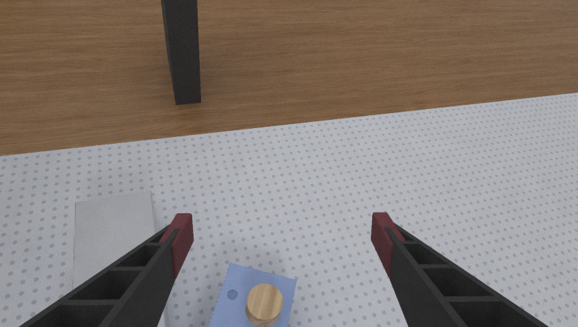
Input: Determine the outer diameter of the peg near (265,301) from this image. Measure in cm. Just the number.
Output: 3.1
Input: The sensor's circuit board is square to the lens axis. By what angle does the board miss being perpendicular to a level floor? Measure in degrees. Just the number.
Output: 50
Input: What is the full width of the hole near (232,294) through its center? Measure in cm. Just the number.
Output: 0.9
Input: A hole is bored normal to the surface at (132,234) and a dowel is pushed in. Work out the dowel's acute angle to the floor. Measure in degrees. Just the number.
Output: 90
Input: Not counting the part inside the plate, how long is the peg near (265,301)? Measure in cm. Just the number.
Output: 2.1
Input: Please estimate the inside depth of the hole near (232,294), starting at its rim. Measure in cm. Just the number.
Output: 0.3
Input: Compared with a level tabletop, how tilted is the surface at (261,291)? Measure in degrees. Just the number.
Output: 0
